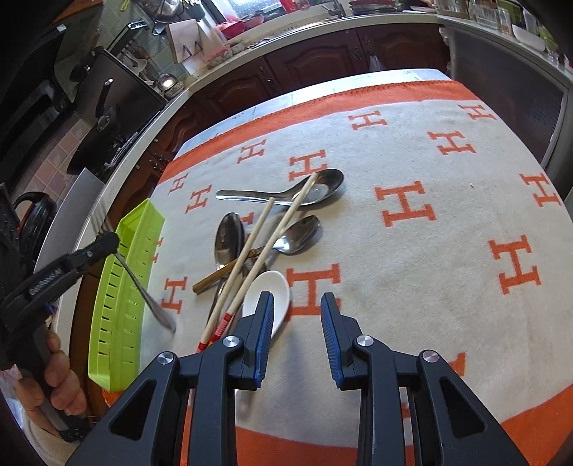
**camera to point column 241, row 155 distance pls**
315 mm

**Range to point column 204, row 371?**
61 mm

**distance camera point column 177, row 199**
338 mm

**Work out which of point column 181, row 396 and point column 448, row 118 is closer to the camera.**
Point column 181, row 396

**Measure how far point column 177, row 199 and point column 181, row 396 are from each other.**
351 mm

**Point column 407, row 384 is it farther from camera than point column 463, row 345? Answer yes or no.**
No

